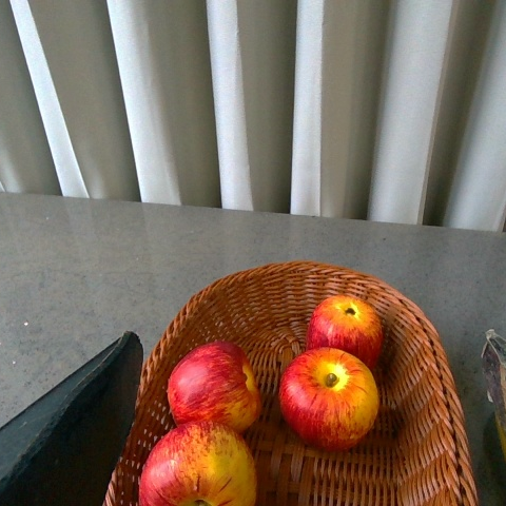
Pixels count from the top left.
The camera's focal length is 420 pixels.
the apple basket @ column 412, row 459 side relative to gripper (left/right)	Right.
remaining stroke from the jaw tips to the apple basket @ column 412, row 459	114 millimeters.
